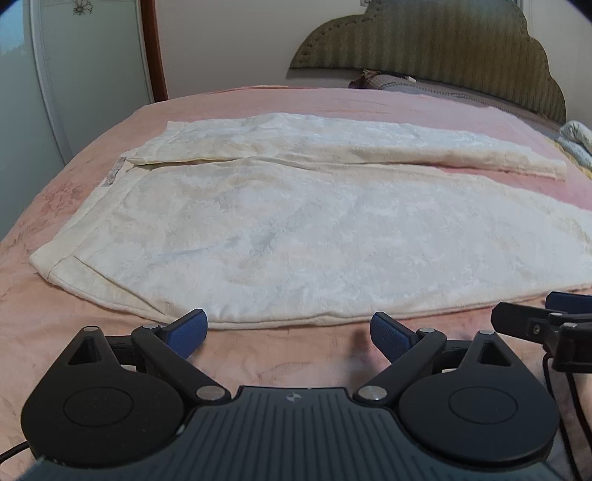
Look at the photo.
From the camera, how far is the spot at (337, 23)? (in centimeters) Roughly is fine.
105 centimeters

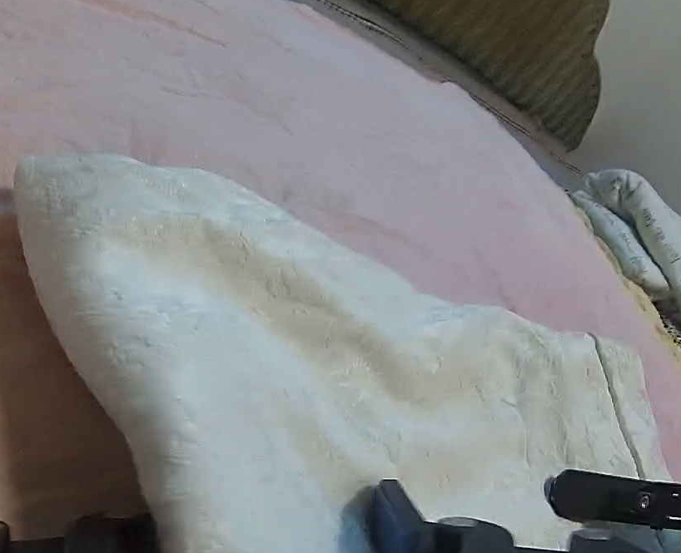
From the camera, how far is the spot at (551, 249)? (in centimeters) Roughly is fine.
60 centimeters

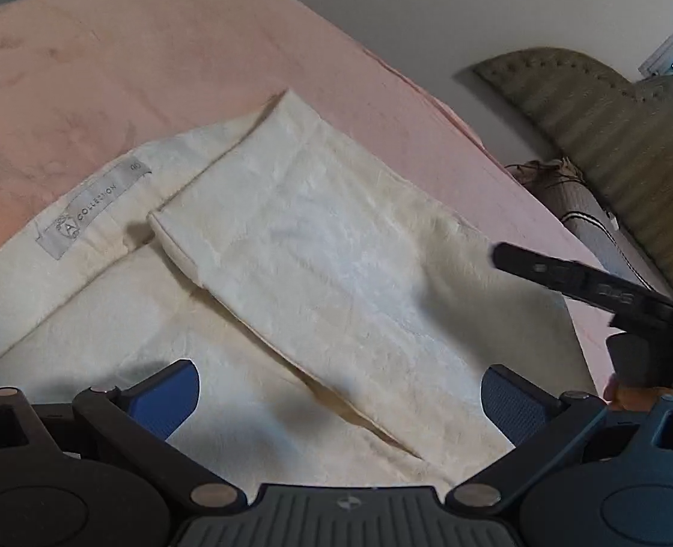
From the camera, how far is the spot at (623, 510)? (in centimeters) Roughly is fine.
5 centimeters

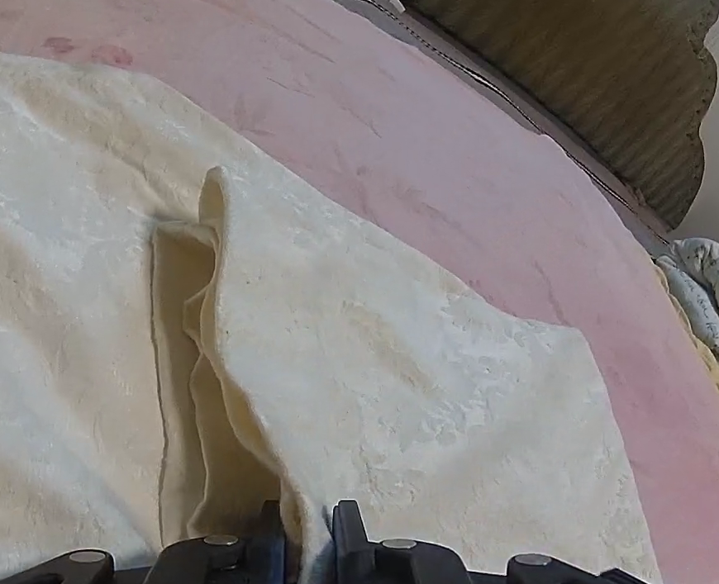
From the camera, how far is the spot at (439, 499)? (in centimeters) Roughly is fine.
18 centimeters

